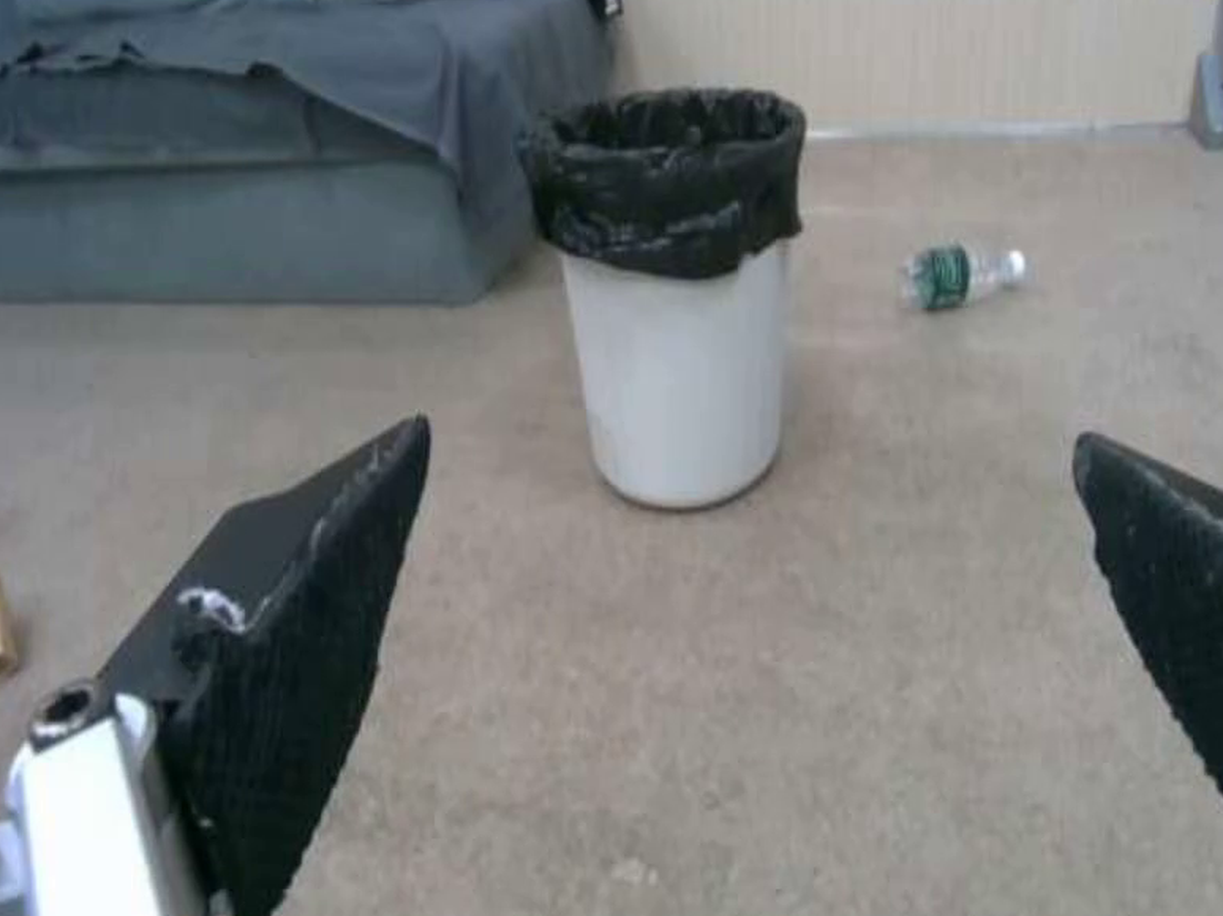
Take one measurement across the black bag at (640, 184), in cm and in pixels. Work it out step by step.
Actual span ≈ 22.8 cm
Opposite edges: (531, 184), (797, 184)
Span in the image = 797 - 531 = 266 px
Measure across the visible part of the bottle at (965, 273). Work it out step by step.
Actual span ≈ 17.1 cm
Opposite edges: (902, 284), (1026, 264)
Span in the image = √((1026 - 902)² + (284 - 264)²) = 126 px
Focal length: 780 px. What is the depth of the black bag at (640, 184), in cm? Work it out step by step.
Depth = focal length × actual span / span in the image = 780 × 22.8 / 266 = 66.9 cm
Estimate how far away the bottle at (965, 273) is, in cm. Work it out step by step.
Depth = focal length × actual span / span in the image = 780 × 17.1 / 126 = 105.9 cm
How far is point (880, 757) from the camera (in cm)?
52.0
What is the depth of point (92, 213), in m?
1.238
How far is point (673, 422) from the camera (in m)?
0.709
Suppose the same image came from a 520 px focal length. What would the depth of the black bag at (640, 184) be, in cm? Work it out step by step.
Depth = focal length × actual span / span in the image = 520 × 22.8 / 266 = 44.6 cm
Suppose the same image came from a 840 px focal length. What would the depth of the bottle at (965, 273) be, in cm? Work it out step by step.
Depth = focal length × actual span / span in the image = 840 × 17.1 / 126 = 114.0 cm
